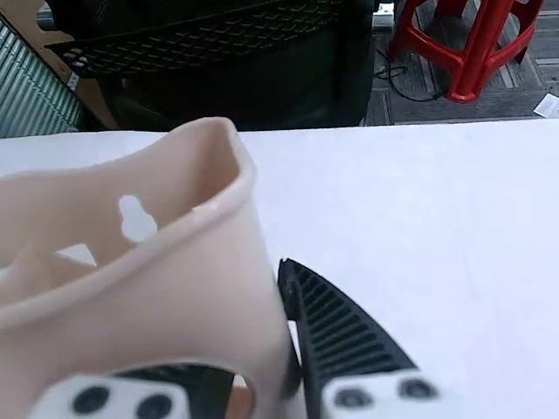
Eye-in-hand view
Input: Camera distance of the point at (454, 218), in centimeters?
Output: That's 26.1 centimeters.
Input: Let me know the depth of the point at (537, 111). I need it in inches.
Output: Somewhere near 49.6 inches.
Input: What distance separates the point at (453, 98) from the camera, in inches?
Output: Somewhere near 50.4 inches.
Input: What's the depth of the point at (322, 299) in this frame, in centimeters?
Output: 11.2 centimeters or so.
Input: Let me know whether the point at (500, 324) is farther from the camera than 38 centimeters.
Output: no
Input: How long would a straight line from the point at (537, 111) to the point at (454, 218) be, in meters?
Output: Close to 1.254 meters.
